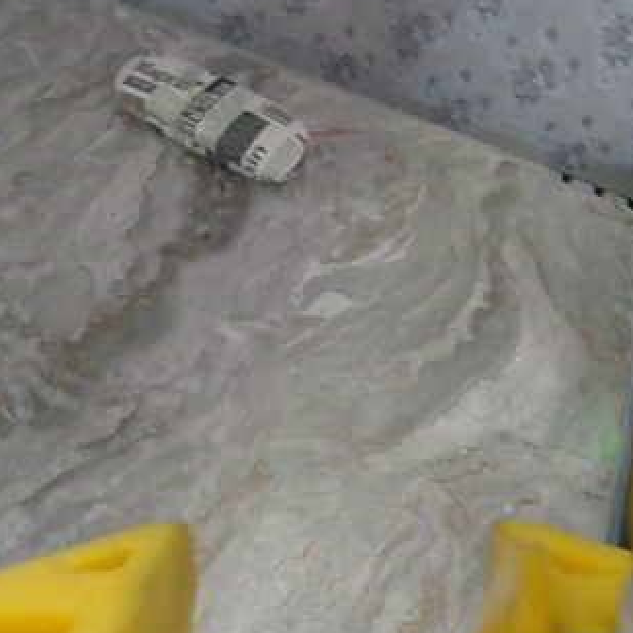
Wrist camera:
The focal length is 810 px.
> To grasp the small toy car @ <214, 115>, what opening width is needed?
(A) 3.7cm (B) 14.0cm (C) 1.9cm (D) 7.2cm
D
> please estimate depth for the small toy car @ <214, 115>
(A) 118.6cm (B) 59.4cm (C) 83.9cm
B
